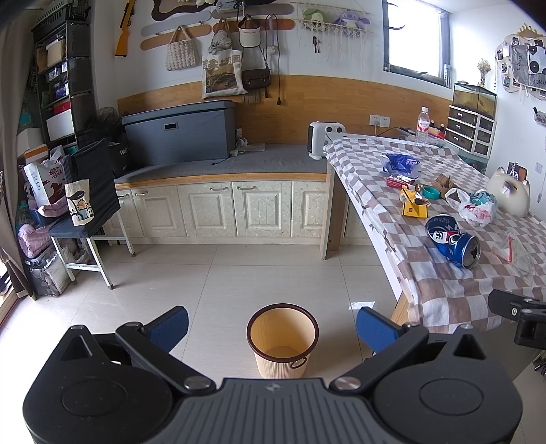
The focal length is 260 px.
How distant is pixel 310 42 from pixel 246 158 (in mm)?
1004

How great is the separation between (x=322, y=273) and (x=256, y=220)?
516 mm

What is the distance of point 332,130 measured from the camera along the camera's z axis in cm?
138.9

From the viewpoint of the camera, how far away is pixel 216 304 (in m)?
1.257

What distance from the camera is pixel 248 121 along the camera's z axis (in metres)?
1.703

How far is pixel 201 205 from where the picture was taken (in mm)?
1509

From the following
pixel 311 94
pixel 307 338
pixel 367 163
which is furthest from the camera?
pixel 311 94

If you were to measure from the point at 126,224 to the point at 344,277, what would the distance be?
1.498 metres

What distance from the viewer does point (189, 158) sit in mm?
1513

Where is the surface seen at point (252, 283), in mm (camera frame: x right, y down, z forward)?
(-108, 183, 1387)

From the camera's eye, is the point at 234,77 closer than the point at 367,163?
No

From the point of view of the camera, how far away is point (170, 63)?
1388 millimetres

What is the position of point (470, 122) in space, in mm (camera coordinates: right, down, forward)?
(1279, -822, 1115)

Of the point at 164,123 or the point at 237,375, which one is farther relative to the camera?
the point at 164,123

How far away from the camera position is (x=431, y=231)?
359 mm

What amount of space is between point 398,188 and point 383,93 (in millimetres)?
1468

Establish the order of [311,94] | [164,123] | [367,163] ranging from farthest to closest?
1. [311,94]
2. [164,123]
3. [367,163]

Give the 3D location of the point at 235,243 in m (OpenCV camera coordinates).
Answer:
(-0.247, -0.043, 1.683)

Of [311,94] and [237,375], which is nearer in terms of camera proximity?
[237,375]

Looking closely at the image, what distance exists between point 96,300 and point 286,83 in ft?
6.243

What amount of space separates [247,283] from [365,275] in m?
0.676

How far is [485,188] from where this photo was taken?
662 millimetres

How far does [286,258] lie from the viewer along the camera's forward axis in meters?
1.547
